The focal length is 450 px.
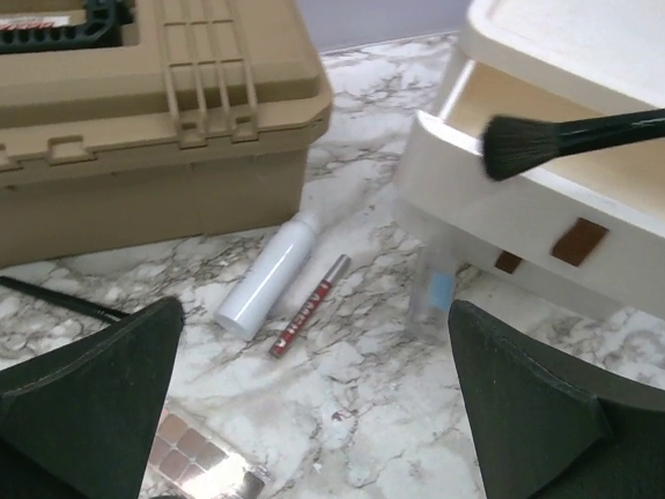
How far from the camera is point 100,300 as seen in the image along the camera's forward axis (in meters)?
0.450

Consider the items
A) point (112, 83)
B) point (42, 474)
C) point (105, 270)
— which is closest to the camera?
point (42, 474)

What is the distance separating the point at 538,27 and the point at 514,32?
0.081 ft

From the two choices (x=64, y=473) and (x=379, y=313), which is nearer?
(x=64, y=473)

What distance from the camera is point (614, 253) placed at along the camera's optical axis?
29.7cm

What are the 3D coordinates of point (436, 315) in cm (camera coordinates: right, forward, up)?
(10.1, 44.0, -6.5)

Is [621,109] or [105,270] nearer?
[621,109]

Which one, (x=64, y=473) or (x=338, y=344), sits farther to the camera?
(x=338, y=344)

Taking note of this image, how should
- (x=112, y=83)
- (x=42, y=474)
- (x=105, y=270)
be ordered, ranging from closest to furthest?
(x=42, y=474), (x=112, y=83), (x=105, y=270)

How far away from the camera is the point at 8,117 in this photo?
0.998ft

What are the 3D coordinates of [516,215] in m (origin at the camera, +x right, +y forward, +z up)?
(0.128, 0.314, 0.024)

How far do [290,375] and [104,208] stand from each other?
0.230m

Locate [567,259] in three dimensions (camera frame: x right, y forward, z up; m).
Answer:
(0.162, 0.310, -0.007)

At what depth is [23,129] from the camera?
0.312 metres

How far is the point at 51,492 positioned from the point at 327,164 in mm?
517

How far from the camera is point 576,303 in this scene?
0.486 m

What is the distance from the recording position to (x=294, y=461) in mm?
393

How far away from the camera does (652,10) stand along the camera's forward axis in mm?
380

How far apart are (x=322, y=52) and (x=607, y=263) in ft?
1.761

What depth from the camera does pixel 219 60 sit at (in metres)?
0.323

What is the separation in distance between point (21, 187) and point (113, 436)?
1.088 feet

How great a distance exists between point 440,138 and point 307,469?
296 millimetres

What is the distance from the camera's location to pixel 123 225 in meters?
0.440
